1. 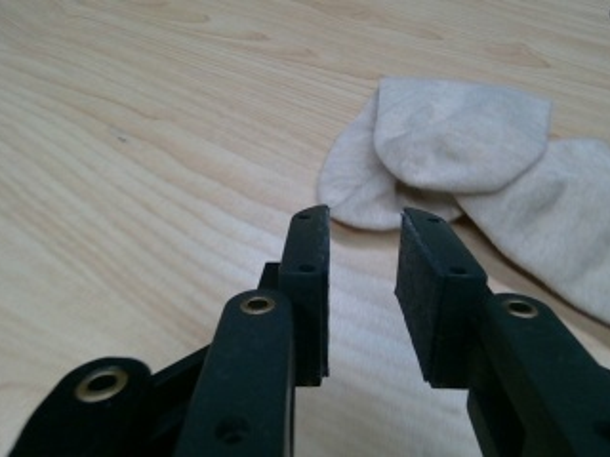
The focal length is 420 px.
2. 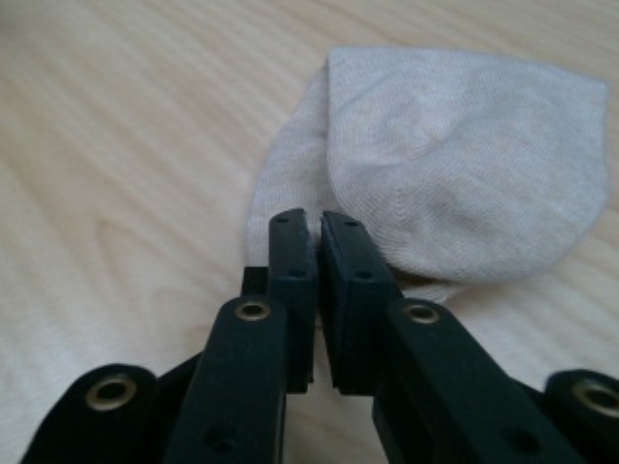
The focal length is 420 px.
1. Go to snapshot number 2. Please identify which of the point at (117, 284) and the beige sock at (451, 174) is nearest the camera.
beige sock at (451, 174)
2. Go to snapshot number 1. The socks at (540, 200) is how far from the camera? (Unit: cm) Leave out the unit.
15.0
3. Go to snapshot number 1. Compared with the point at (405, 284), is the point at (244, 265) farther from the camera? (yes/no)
Yes
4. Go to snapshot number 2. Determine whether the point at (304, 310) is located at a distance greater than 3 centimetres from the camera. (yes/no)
Yes
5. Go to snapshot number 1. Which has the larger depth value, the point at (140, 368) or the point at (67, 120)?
point at (67, 120)
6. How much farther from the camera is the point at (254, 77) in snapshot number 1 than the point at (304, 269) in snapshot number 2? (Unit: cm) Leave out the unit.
16.5
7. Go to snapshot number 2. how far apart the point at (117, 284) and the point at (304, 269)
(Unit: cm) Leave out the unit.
6.5
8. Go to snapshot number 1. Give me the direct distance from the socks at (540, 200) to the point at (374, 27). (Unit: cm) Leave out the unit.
17.4
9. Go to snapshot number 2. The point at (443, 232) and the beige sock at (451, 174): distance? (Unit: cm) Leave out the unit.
1.2
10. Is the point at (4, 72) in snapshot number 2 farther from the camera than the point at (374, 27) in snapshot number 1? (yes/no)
No
